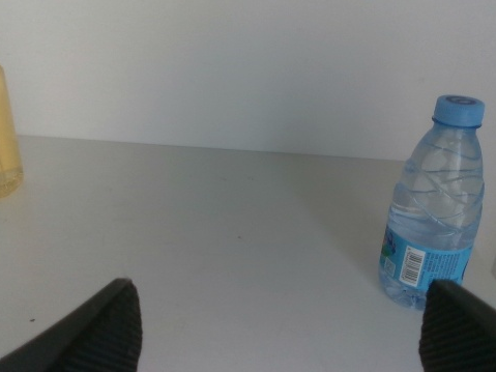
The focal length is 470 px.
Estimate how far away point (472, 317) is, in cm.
9.4
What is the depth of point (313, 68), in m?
0.590
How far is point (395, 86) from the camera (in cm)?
59.8
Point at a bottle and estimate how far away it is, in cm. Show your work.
Pixel: (438, 191)
Opposite edges: (411, 306), (464, 96)
Size in the image = √((464 - 411)² + (306 - 96)²) = 217 px
Real size ≈ 16.3 cm
Depth = focal length × real size / size in the image = 470 × 16.3 / 217 = 35.3 cm
